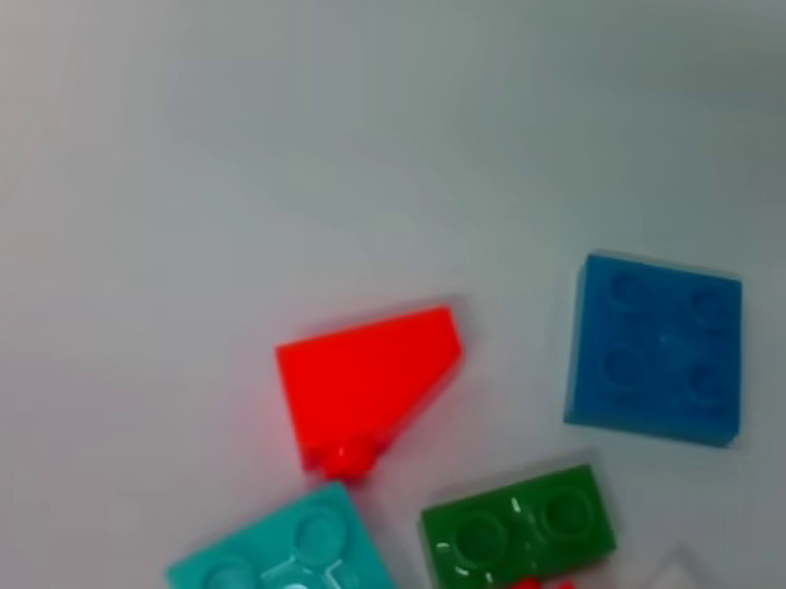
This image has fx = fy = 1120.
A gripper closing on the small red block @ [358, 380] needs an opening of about one inch.
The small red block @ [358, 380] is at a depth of seven inches.
